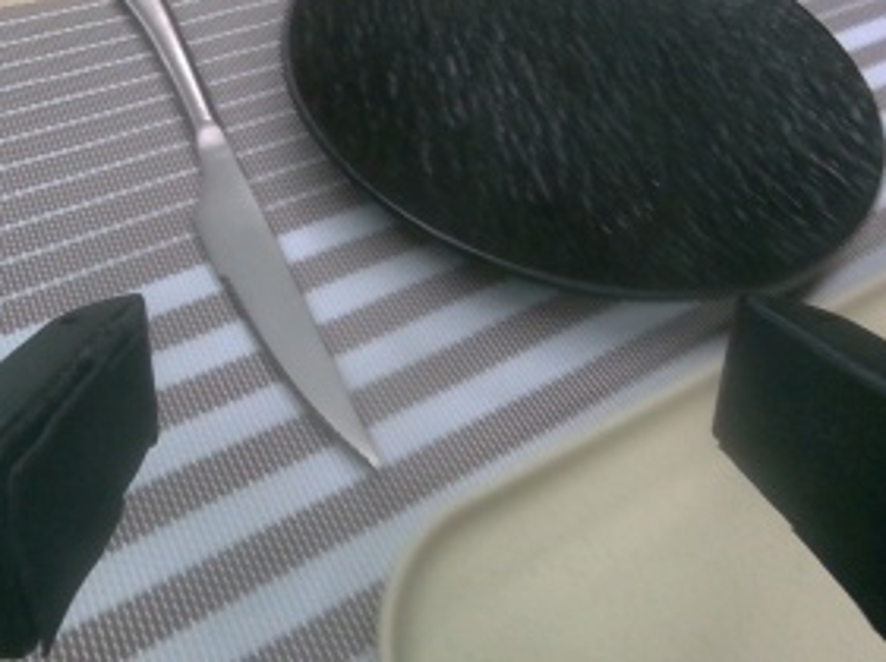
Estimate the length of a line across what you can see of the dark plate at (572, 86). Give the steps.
Real size ≈ 20.0 cm
Edges: (294, 1), (875, 194)
Size in the image = √((875 − 294)² + (194 − 1)²) = 612 px
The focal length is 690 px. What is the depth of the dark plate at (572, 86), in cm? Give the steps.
Depth = focal length × real size ÷ size in the image = 690 × 20.0 ÷ 612 = 22.5 cm
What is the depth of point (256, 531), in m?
0.158
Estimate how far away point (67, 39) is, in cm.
25.5
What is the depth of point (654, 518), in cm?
16.5
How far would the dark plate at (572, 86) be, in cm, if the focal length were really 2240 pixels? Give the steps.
Depth = focal length × real size ÷ size in the image = 2240 × 20.0 ÷ 612 = 73.2 cm
